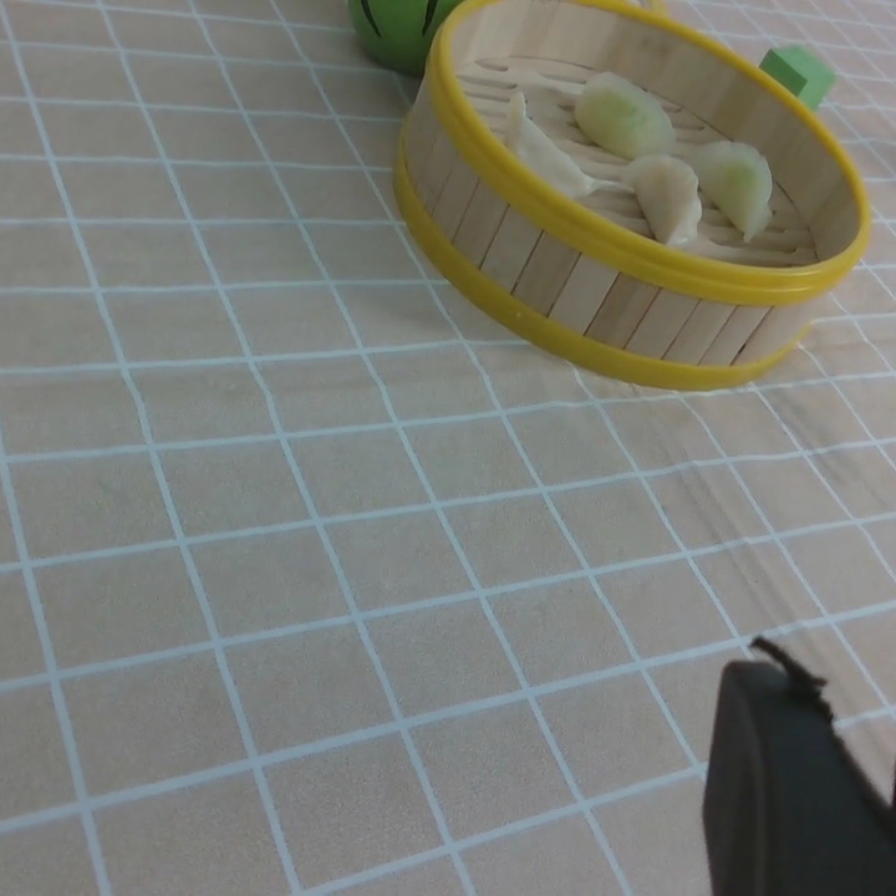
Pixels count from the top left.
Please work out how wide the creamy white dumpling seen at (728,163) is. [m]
around 0.031 m
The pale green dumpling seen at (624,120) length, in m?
around 0.057 m
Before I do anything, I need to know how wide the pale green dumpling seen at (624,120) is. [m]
around 0.038 m
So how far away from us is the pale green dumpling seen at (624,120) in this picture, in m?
around 0.592 m
